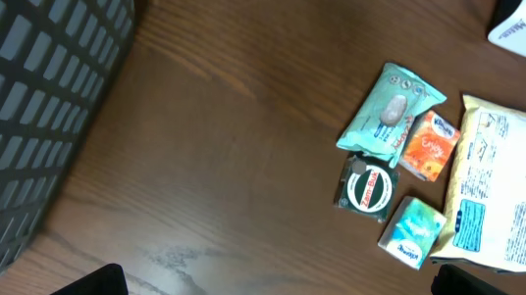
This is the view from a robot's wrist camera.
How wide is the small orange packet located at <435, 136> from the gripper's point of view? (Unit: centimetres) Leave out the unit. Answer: 5.5
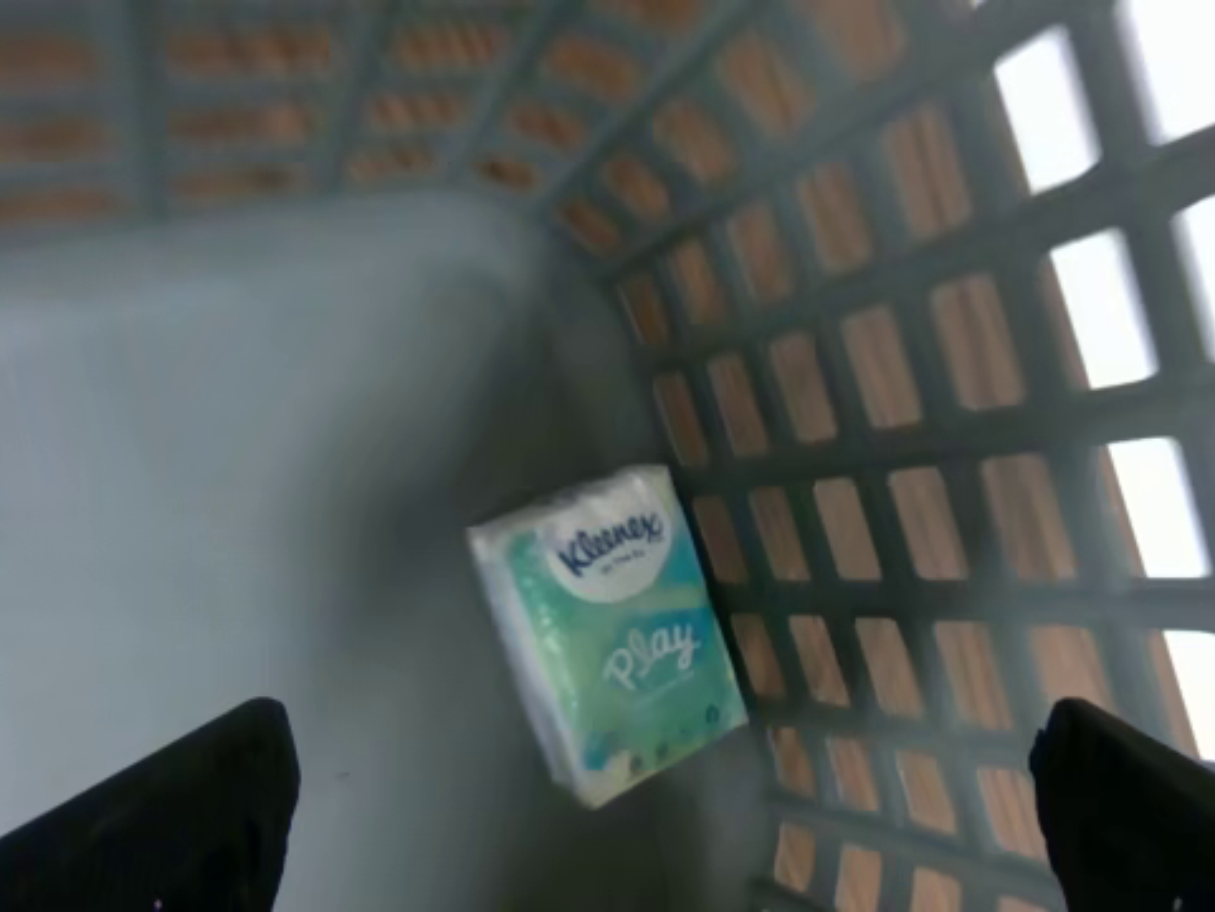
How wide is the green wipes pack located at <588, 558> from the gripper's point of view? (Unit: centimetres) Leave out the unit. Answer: 5.3
